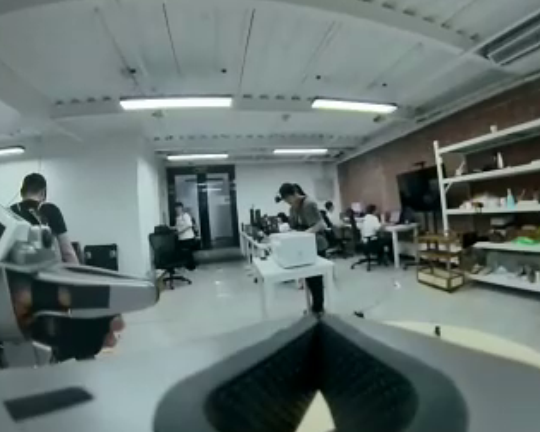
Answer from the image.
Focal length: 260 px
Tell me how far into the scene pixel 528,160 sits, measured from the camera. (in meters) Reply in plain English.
I'd estimate 2.07 metres.
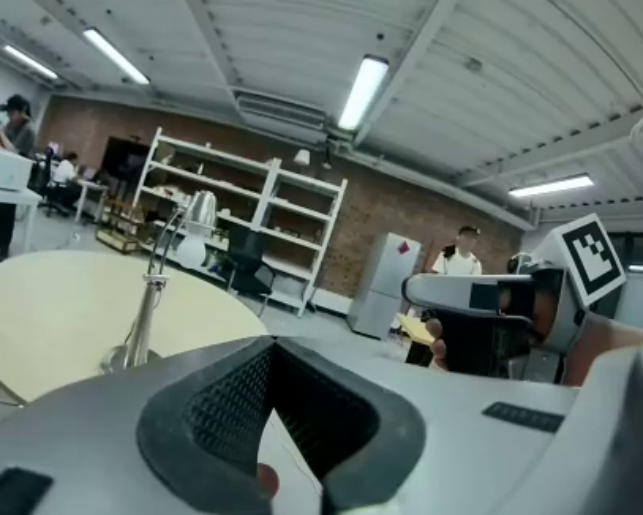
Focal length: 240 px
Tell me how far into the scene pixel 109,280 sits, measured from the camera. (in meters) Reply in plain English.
I'd estimate 0.69 metres.
